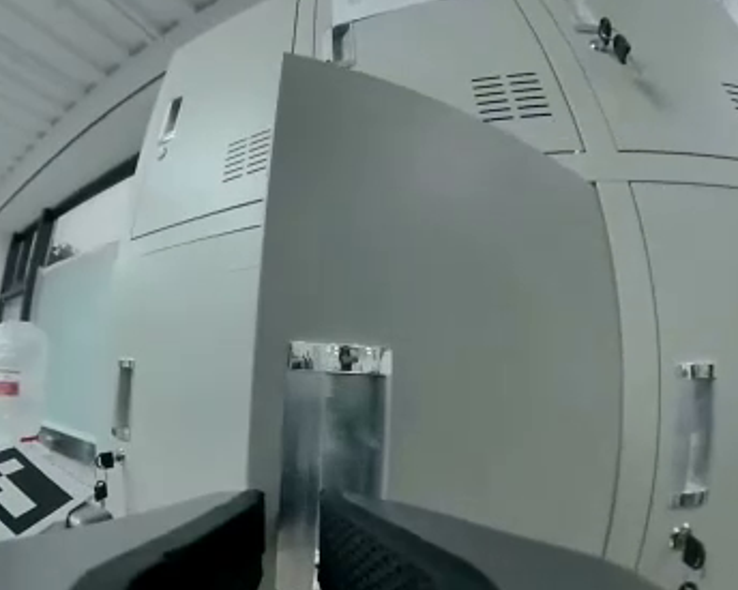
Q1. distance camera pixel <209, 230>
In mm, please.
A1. around 350 millimetres

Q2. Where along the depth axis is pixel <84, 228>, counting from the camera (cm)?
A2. around 180.4 centimetres

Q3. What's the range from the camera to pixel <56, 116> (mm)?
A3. around 1504 millimetres

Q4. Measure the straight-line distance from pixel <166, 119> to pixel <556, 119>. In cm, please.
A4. around 55.0 centimetres

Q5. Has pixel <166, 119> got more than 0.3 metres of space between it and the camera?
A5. yes

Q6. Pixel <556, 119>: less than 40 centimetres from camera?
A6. yes

